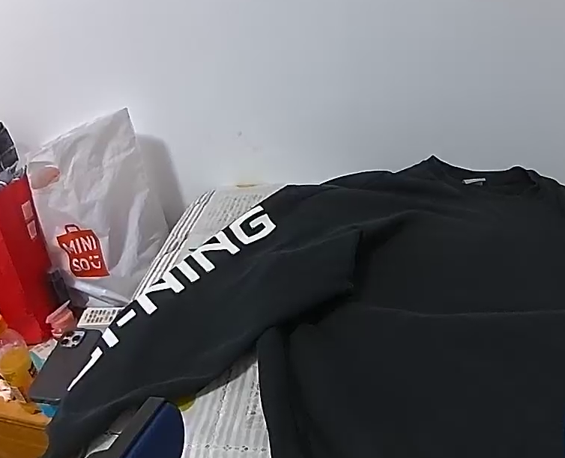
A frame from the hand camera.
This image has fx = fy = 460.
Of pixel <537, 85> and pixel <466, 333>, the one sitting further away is pixel <537, 85>.
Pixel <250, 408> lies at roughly 13.9 inches from the camera.
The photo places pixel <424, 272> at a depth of 20.0 inches.
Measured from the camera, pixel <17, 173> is 29.5 inches away.
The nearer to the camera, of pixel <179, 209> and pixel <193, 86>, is pixel <193, 86>.
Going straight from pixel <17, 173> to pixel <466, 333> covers 30.7 inches.
